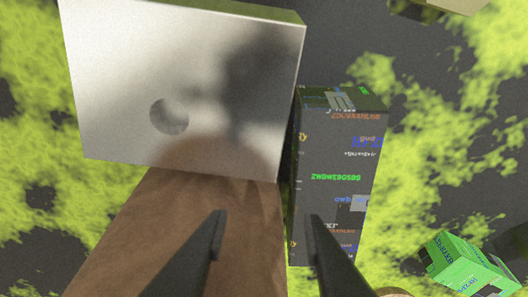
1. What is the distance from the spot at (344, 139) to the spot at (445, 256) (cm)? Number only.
14
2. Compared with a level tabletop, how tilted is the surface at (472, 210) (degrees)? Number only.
0
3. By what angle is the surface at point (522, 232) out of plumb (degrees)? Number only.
0
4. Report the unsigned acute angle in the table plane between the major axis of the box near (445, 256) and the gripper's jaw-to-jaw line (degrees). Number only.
27
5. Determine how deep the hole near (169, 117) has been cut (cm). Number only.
1
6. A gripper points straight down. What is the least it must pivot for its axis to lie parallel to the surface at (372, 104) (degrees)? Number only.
0
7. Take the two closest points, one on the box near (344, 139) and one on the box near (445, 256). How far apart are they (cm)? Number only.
7
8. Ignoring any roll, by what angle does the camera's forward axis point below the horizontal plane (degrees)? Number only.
61
